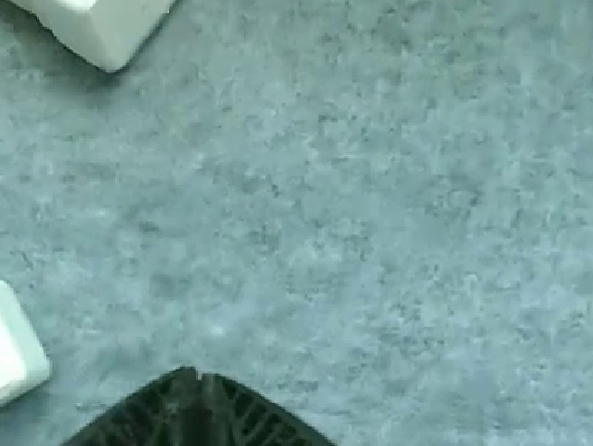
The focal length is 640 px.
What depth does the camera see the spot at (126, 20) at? 0.162 m
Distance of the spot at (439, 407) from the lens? 0.168 m
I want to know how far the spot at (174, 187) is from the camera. 0.171 m
